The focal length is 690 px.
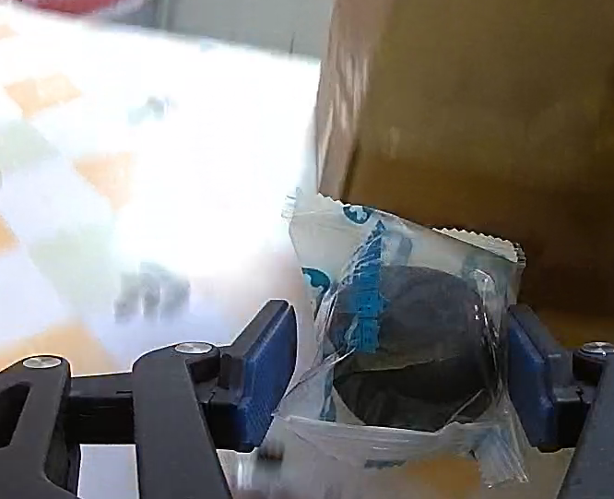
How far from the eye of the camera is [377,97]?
266mm

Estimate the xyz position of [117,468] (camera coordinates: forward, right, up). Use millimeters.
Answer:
(234, -69, -80)

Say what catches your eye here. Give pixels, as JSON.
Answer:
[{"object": "clear wrapper", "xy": [412, 352]}]

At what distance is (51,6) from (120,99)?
2.676ft

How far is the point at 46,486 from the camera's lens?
6.9cm

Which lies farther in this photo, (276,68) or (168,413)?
(276,68)

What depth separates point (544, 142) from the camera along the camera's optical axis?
0.896 feet

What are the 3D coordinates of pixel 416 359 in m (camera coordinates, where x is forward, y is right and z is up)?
(0.134, 0.021, -0.022)

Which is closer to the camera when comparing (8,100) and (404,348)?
(404,348)

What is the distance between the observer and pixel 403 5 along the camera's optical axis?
24.0cm

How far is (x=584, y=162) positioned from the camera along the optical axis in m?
0.278

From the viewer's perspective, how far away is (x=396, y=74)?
0.259 m

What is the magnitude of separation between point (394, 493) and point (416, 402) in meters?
0.132

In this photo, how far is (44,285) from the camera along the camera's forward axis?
0.304m

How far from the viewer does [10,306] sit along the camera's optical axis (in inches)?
11.38

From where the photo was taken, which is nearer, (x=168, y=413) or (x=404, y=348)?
(x=168, y=413)

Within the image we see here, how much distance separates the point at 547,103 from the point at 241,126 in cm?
22.6

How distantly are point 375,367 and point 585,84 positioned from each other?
17.9 centimetres
